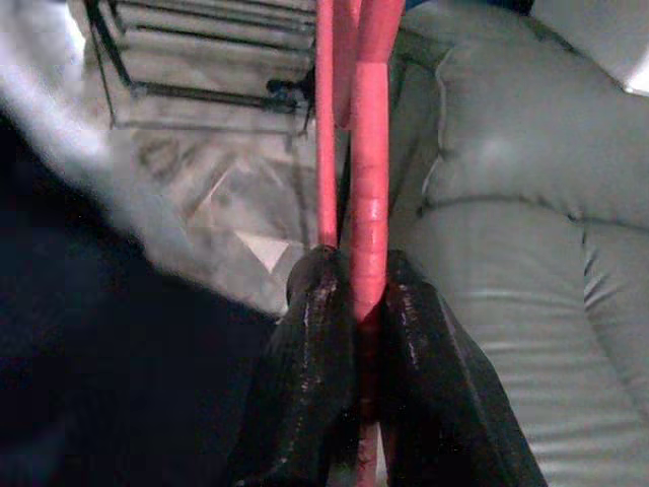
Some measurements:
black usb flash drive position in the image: No black usb flash drive visible.
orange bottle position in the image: Not in view.
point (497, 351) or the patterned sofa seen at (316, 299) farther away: No patterned sofa in this image.
